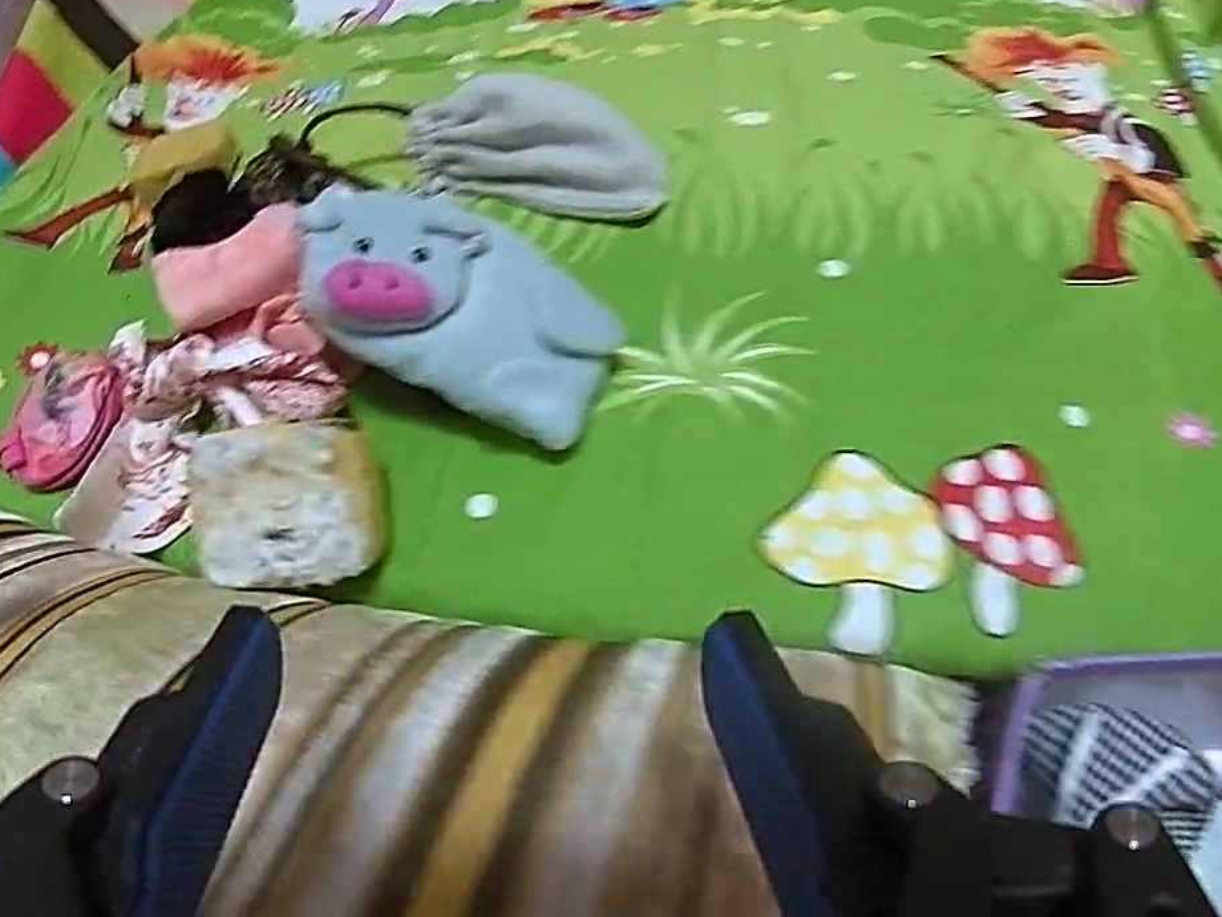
### If you slide a sheet of paper down over the printed photo from its top edge, which of the grey pouch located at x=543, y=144 or the grey pig toy gets hidden first?
(A) the grey pouch (B) the grey pig toy
A

### If the gripper ignored the item closer to the image's top edge, which of the grey pig toy or the grey pouch would it pick?
(A) the grey pouch (B) the grey pig toy
B

